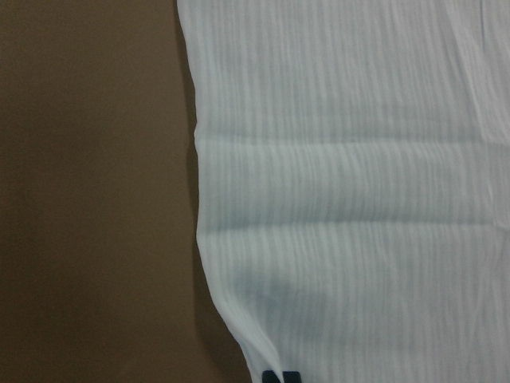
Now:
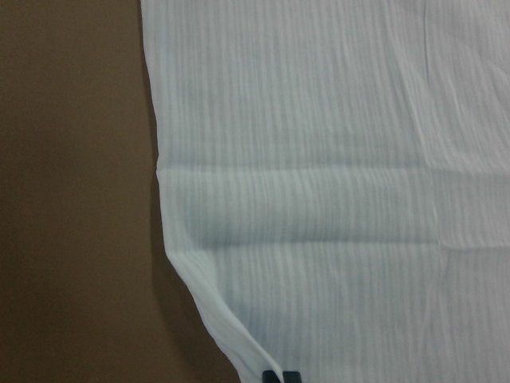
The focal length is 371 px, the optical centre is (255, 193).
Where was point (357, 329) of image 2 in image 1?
[406, 314]
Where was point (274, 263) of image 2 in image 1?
[319, 243]
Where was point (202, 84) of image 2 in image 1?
[240, 49]
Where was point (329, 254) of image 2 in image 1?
[377, 235]
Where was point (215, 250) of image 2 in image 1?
[257, 230]
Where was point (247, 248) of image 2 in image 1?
[290, 227]
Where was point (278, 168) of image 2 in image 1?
[323, 142]
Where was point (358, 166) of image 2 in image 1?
[409, 140]
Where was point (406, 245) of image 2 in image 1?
[459, 225]
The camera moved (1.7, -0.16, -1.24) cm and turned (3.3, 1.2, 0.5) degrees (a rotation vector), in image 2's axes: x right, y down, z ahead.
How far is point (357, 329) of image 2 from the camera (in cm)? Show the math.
Same point in image 1: (406, 314)
Lens distortion: small
Without the rotation = (406, 314) rotated by (-3.3, -1.2, -0.5) degrees = (401, 336)
Disparity in x = 401 − 357 = 44 px
Pixels from centre = 401 − 255 = 146 px
Depth = (focal length × move right − pixels from centre × move ahead) ÷ disparity = (371 × 1.7 − 146 × (-1.24)) ÷ 44 = (630.7 − (-181.04)) ÷ 44 = 811.74 ÷ 44 = 18.4 cm
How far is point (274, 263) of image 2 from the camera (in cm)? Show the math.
Same point in image 1: (319, 243)
Lens distortion: small
Without the rotation = (319, 243) rotated by (-3.3, -1.2, -0.5) degrees = (312, 264)
Disparity in x = 312 − 274 = 38 px
Pixels from centre = 312 − 255 = 57 px
Depth = (focal length × move right − pixels from centre × move ahead) ÷ disparity = (371 × 1.7 − 57 × (-1.24)) ÷ 38 = (630.7 − (-70.68)) ÷ 38 = 701.38 ÷ 38 = 18.5 cm
